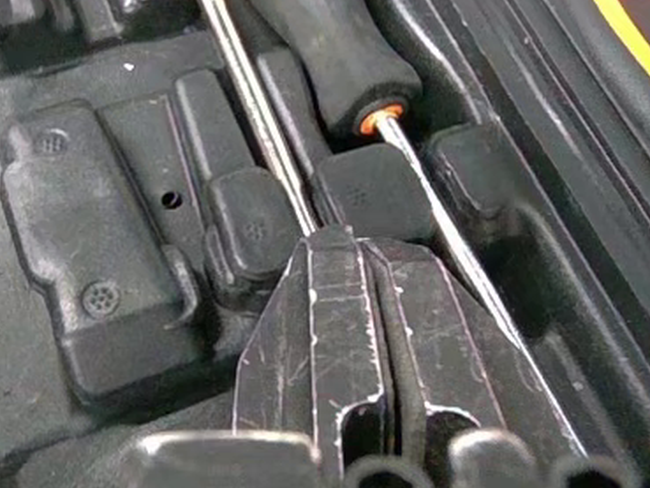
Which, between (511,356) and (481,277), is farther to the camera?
(481,277)

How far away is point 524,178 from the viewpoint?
0.382 ft

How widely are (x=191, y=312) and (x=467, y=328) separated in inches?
1.85

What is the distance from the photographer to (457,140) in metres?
0.119

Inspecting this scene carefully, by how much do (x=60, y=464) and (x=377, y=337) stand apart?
61 millimetres

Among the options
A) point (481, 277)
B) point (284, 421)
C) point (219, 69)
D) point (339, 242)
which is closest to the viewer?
point (284, 421)

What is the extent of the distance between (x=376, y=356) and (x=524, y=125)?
0.209 ft

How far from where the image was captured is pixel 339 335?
0.234ft

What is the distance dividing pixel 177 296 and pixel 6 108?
0.187 ft

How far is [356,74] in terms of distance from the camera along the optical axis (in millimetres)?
124

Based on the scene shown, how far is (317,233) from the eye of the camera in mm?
94

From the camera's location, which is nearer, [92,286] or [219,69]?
[92,286]

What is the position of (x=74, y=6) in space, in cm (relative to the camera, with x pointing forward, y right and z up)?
(13.7, -5.0, 4.7)

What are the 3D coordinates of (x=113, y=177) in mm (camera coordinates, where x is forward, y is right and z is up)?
(113, -35, 11)

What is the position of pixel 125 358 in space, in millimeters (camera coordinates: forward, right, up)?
(100, -29, -17)

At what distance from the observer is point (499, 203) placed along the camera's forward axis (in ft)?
0.375

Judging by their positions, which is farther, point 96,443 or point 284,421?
point 96,443

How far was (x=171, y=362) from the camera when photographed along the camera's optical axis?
0.101m

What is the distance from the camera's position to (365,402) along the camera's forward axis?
0.065m

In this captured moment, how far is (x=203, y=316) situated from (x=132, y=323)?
0.42 inches

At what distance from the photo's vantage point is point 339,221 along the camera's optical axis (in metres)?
0.111

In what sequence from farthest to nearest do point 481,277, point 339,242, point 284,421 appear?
1. point 481,277
2. point 339,242
3. point 284,421
